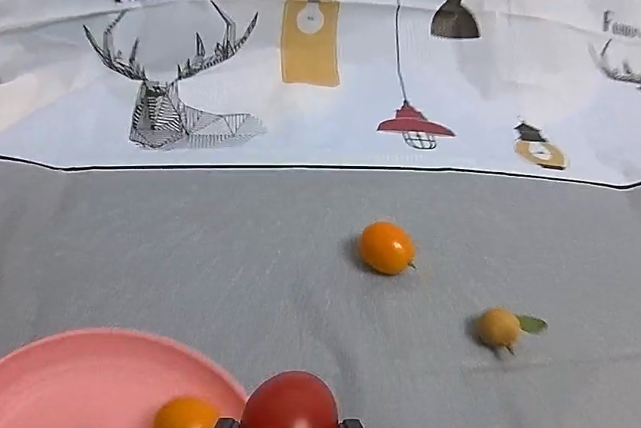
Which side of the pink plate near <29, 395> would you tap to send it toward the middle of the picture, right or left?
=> left
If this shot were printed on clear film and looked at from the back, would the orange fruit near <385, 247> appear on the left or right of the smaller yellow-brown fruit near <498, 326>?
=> right
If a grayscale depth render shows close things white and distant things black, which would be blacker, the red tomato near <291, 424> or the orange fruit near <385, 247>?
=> the orange fruit
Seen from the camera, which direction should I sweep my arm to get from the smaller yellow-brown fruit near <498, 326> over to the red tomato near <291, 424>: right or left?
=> left
